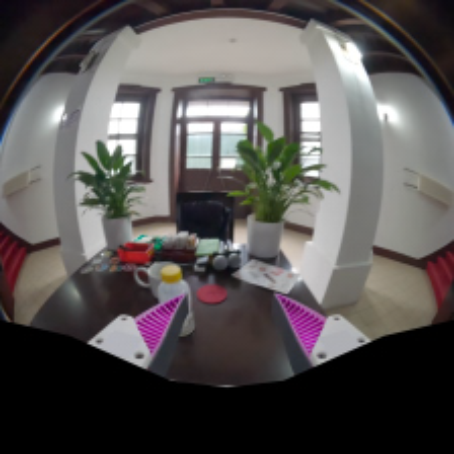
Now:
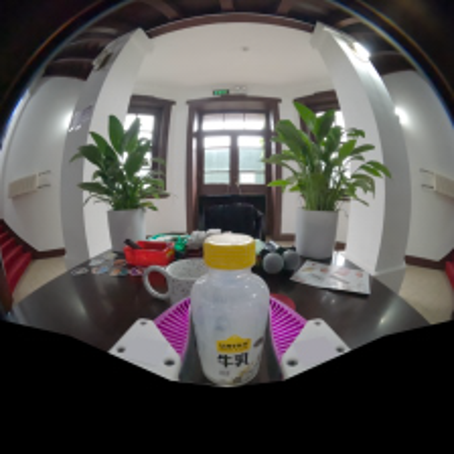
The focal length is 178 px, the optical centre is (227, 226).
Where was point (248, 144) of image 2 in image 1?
[231, 131]
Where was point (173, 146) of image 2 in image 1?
[157, 133]
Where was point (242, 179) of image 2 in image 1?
[223, 164]
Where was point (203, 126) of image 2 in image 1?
[187, 112]
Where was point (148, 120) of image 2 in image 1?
[134, 107]
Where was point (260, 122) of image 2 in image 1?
[244, 109]
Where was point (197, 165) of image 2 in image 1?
[180, 150]
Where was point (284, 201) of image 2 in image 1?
hidden
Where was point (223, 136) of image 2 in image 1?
[207, 122]
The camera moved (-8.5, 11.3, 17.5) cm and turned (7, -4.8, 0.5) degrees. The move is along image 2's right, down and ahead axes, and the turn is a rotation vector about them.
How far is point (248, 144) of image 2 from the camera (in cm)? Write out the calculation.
Match in image 1: (231, 131)
Lens distortion: too large to triangulate
Depth ≈ 350.5 cm
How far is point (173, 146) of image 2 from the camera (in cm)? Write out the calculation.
Match in image 1: (157, 133)
Lens distortion: too large to triangulate
Depth ≈ 322.5 cm
